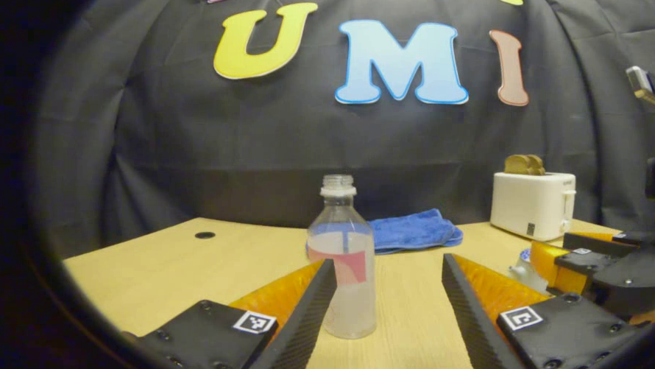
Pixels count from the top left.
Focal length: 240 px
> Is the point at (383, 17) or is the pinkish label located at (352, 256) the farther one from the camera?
The point at (383, 17)
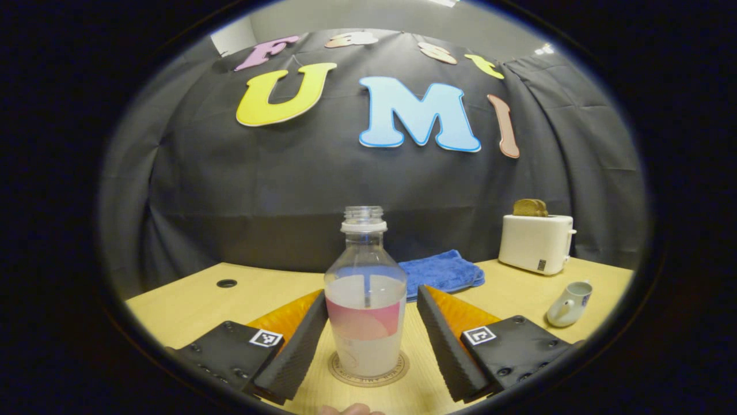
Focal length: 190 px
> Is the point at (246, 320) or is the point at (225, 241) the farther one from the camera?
The point at (225, 241)
